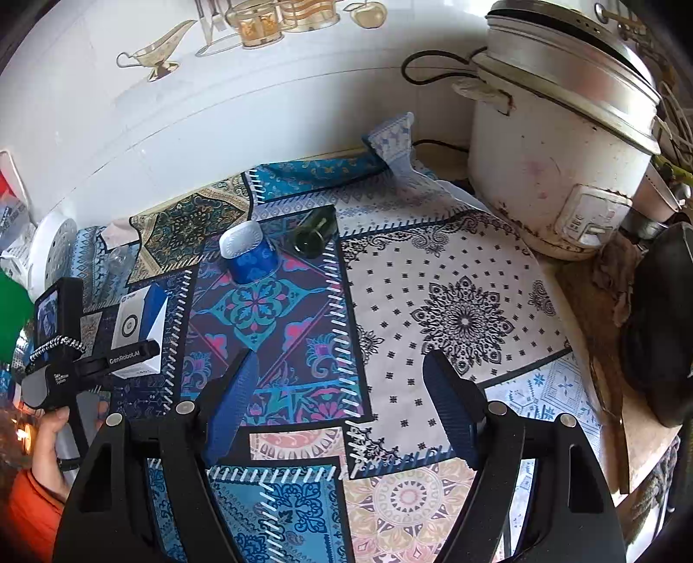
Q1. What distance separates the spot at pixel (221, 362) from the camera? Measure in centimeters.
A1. Its depth is about 25.0 centimeters.

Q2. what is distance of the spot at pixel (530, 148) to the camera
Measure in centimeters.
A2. 17.8 centimeters, roughly.

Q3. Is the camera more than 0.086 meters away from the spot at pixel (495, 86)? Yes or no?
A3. Yes.

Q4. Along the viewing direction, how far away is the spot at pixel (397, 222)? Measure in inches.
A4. Approximately 12.7 inches.

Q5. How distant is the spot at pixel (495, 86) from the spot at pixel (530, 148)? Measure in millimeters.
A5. Straight line: 71 millimeters.

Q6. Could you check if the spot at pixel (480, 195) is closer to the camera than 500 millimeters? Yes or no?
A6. Yes.

